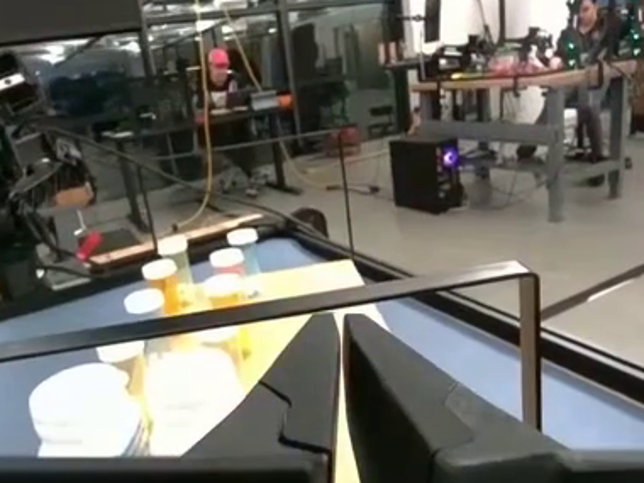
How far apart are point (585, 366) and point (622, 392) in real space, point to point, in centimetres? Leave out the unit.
3.1
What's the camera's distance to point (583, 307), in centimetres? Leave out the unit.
215.7
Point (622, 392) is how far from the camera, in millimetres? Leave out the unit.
384
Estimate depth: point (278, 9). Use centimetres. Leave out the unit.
399.2
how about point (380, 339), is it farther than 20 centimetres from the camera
no
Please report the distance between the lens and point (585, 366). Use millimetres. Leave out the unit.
409
